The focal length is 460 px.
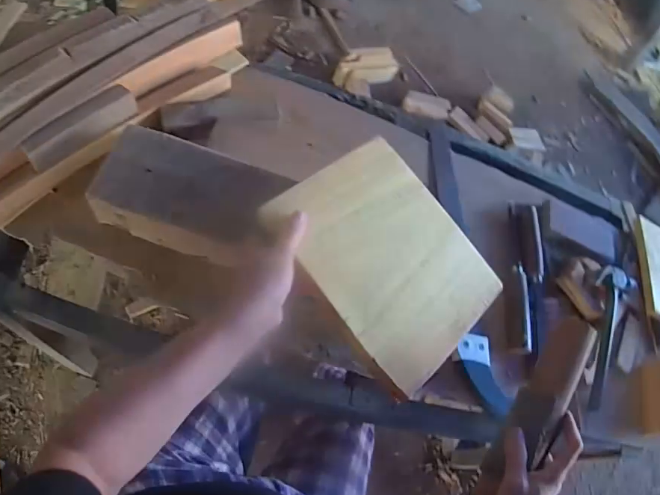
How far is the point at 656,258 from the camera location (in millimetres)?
753

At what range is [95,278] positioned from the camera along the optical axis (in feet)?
3.675

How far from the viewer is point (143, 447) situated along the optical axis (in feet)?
1.084

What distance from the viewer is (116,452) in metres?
0.311

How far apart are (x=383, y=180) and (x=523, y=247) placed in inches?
12.23

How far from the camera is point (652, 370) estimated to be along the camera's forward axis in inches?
26.11

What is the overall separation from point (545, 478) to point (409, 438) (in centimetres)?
90.0

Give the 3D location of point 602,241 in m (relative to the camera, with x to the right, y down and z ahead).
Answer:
(0.503, -0.010, 0.743)

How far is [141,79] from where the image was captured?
1.891 ft

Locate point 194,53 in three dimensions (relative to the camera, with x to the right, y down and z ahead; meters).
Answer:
(-0.203, -0.292, 0.628)

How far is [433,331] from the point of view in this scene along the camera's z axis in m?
0.478

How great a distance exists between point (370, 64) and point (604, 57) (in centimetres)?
203.7

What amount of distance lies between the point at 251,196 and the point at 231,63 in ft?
0.883

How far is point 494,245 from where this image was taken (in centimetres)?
68.7

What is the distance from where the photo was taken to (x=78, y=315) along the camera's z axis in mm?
544

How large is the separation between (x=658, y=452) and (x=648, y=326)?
3.902 ft

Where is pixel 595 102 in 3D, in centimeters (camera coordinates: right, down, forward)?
(150.9, -81.4, 220.6)
